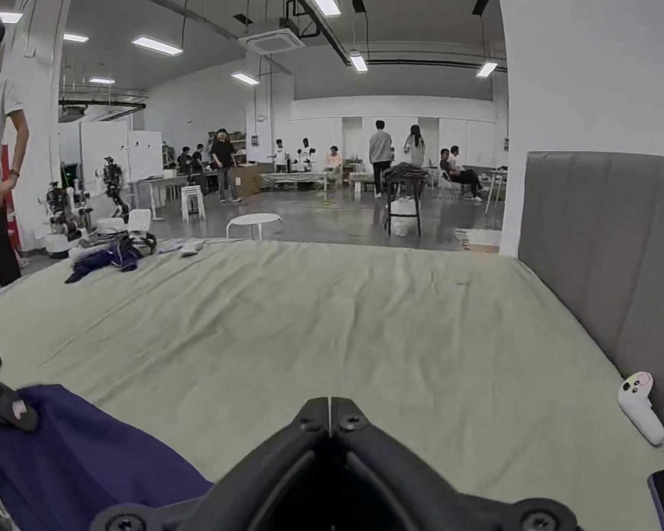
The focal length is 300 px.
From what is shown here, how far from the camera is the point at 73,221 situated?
9.494ft

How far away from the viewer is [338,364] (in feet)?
1.51

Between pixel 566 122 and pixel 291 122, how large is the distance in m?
8.94

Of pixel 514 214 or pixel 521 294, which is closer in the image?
pixel 521 294

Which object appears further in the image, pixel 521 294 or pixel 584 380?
pixel 521 294

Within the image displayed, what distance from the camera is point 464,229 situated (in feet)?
11.87

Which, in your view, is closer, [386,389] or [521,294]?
[386,389]

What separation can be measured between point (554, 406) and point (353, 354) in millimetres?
336

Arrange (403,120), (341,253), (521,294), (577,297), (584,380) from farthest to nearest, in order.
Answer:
(403,120) → (341,253) → (521,294) → (577,297) → (584,380)

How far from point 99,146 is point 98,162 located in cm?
33.7

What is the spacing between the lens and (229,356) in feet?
1.57

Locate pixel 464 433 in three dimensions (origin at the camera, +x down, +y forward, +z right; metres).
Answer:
(0.210, 0.314, 0.166)

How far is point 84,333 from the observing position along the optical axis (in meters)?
0.52

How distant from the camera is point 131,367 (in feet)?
1.41

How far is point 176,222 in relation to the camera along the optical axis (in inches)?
175.17

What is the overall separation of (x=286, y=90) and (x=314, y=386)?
966.8 cm

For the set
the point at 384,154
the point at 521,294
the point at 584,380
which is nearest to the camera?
the point at 584,380

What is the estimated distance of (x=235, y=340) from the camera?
0.53m

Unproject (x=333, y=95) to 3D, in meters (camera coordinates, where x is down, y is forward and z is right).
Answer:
(-5.077, 8.041, 0.040)

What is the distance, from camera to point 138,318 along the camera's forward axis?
1.939ft

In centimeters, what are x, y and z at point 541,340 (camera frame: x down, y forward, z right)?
(14.5, 48.8, 41.3)

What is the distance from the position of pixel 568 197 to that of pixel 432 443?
0.69 metres

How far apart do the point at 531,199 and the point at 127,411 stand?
1170mm
